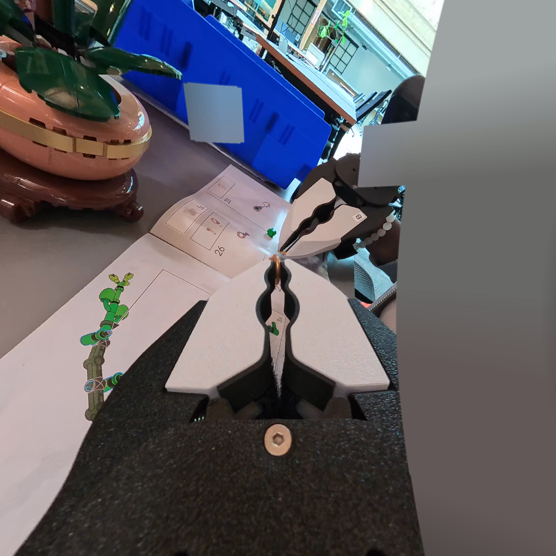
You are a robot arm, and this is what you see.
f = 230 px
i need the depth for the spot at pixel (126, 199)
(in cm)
16.7
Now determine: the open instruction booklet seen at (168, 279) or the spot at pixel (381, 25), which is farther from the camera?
spot at pixel (381, 25)
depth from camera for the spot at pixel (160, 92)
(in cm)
29.6
